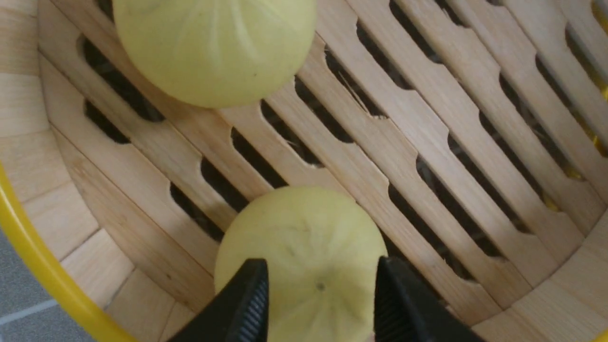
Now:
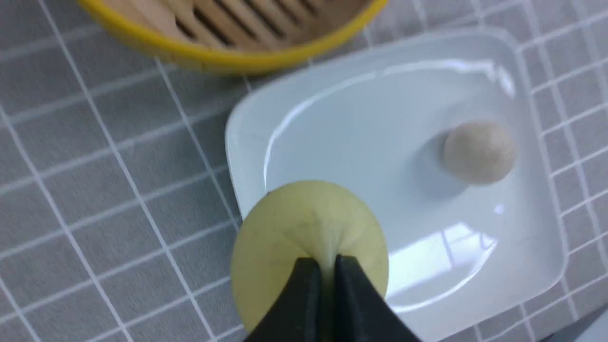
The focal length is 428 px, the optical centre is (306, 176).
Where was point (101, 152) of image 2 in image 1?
out of view
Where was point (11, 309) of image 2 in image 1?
out of view
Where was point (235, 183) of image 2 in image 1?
out of view
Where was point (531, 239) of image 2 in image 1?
out of view
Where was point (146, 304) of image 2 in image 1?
out of view
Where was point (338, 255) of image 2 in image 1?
on the gripper
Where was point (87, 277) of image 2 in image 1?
out of view
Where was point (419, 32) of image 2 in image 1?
out of view
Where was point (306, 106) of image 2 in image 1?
out of view
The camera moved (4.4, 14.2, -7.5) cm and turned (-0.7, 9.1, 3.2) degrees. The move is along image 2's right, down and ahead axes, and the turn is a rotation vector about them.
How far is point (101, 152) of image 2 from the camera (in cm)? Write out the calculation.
Match in image 1: out of view, so can't triangulate
Depth ≈ 26.1 cm
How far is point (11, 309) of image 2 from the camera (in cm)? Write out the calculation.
Match in image 1: out of view, so can't triangulate
Depth ≈ 25.7 cm
